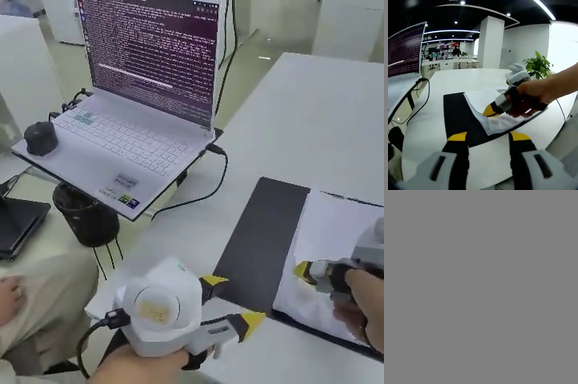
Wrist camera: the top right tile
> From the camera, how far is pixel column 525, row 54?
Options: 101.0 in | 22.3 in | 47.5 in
101.0 in
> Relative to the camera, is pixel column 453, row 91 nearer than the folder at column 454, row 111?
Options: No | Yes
No
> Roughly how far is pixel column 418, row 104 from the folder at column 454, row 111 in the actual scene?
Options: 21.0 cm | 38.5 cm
21.0 cm
